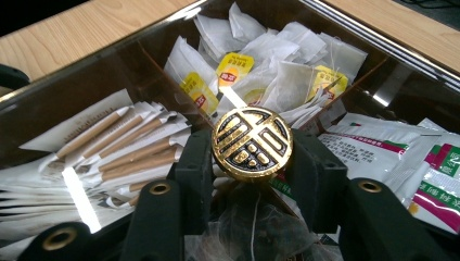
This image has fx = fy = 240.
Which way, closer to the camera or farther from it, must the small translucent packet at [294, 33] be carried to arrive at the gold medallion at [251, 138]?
Closer
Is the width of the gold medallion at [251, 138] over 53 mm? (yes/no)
No
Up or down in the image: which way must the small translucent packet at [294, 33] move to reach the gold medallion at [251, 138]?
Down
